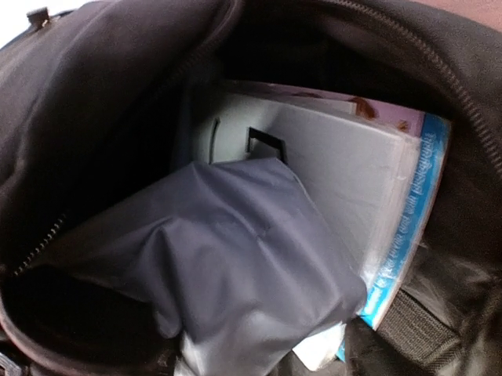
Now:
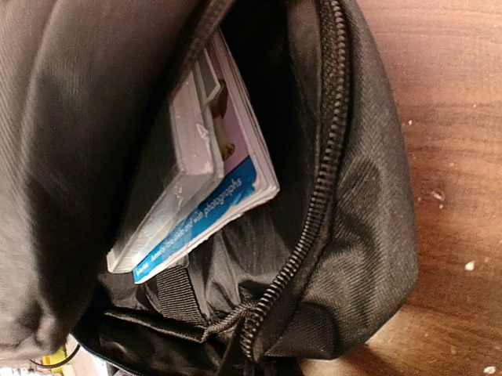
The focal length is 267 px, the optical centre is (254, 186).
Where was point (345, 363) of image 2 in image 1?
out of view
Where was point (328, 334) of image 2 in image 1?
out of view
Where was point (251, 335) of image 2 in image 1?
on the gripper
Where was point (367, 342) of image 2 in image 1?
out of view
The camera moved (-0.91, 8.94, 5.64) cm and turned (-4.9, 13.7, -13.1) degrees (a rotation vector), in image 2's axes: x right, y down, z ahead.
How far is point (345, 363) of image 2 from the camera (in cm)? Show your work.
Match in image 1: out of view, so can't triangulate
Depth by eye ~ 9.3 cm
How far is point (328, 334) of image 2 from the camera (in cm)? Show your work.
Match in image 1: out of view, so can't triangulate
Depth by eye ~ 9.0 cm
